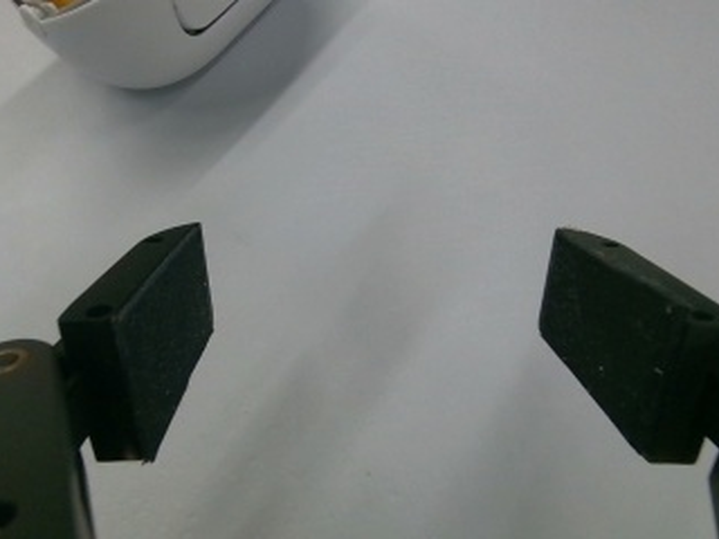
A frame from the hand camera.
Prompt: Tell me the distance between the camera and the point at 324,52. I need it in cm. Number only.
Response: 21.3

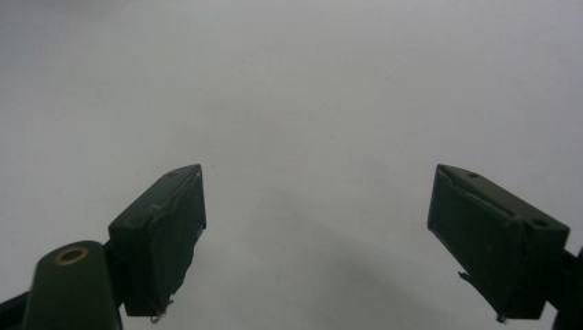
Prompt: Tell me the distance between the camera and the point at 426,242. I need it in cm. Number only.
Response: 13.5

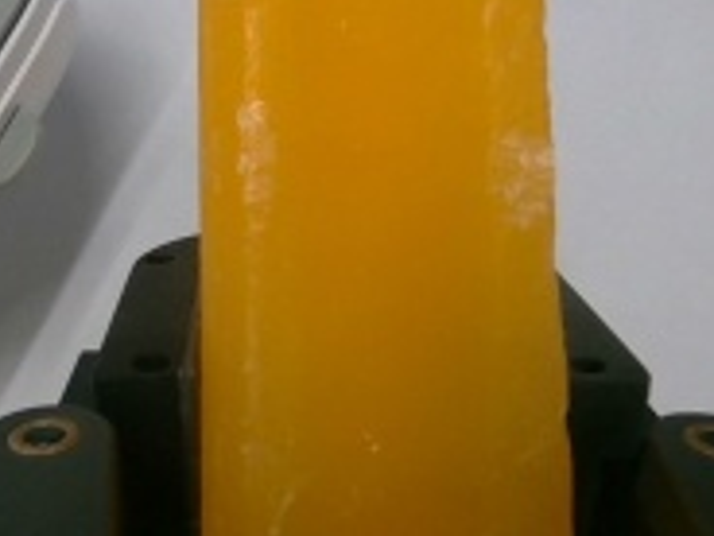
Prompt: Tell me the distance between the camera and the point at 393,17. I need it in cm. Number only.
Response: 6.9

